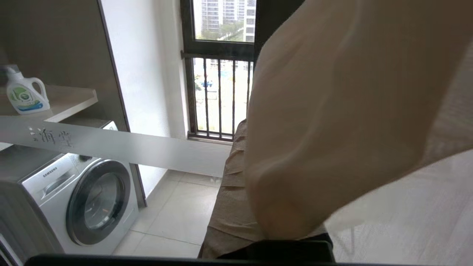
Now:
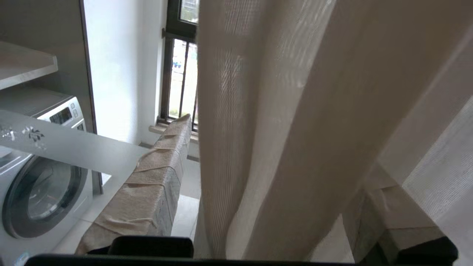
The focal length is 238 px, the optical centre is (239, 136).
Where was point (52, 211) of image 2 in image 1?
[105, 221]
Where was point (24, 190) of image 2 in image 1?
[80, 203]
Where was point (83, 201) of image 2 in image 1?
[130, 213]
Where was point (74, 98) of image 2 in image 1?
[112, 122]
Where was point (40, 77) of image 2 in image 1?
[85, 109]
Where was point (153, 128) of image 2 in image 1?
[185, 142]
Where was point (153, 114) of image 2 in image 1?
[183, 129]
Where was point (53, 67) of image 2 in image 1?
[94, 98]
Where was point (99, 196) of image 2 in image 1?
[144, 208]
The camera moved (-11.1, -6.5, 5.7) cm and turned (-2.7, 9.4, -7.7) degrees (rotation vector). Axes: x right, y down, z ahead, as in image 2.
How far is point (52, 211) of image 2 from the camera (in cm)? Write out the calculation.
Same point in image 1: (105, 221)
Lens distortion: small
Corrected for the turn = (105, 221) rotated by (2.7, -9.4, 7.7) degrees = (39, 195)
Shift in y = 195 - 211 = -16 px
Pixels from centre = 195 - 136 = 59 px
Depth = (focal length · move down - pixels from centre · move ahead) / shift = (238 · (-6.5) - 59 · 5.7) / (-16) = (-1547 - 336.3) / (-16) = -1883.3 / (-16) = 117.7 cm
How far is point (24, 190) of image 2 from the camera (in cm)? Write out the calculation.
Same point in image 1: (80, 203)
Lens distortion: small
Corrected for the turn = (80, 203) rotated by (2.7, -9.4, 7.7) degrees = (10, 172)
Shift in y = 172 - 190 = -18 px
Pixels from centre = 172 - 136 = 36 px
Depth = (focal length · move down - pixels from centre · move ahead) / shift = (238 · (-6.5) - 36 · 5.7) / (-18) = (-1547 - 205.2) / (-18) = -1752.2 / (-18) = 97.3 cm
